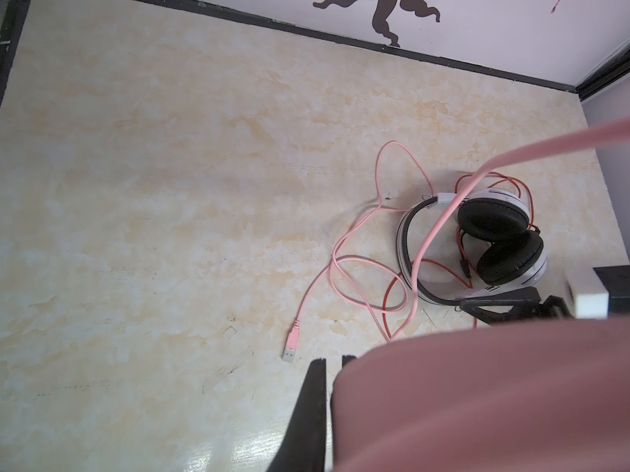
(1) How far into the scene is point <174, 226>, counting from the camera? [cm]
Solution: about 36.8 centimeters
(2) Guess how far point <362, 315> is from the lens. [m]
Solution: about 0.395 meters
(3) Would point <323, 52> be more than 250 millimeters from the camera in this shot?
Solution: yes
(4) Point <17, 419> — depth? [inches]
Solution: about 11.9 inches
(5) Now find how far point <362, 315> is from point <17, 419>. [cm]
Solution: about 39.5 centimeters
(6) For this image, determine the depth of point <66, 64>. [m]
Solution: about 0.381 meters
